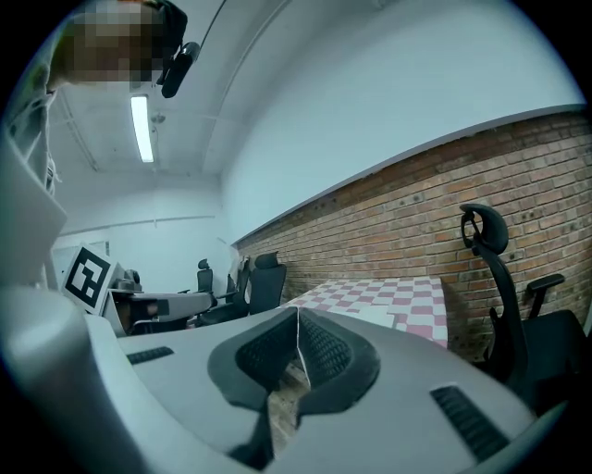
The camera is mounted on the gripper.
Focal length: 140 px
What's the distance to pixel (x=266, y=265) from the camera position? Tell me briefly.
The camera sees pixel (x=266, y=265) at a depth of 142.2 cm.
What's the as-the-crow-flies distance from pixel (x=266, y=265) to pixel (x=308, y=155)? Tell me briefly.
Measured point to point, pixel (x=266, y=265) and pixel (x=308, y=155) are 109.2 cm apart.
How far away does pixel (x=331, y=277) sit from the point where this was shot? Tell me briefly.
Pixel (x=331, y=277) appears at a camera distance of 113.3 cm.
Depth of pixel (x=308, y=155) from the viewer? Tell me briefly.
Pixel (x=308, y=155) lies at roughly 98.6 cm from the camera.
How far are pixel (x=324, y=323) and pixel (x=331, y=277) from each other? Tell me briefly.
distance from pixel (x=324, y=323) to pixel (x=331, y=277) is roughly 111.8 cm
Range to pixel (x=324, y=323)? Tell me briefly.
From the lens, pixel (x=324, y=323) is about 8.4 cm away.
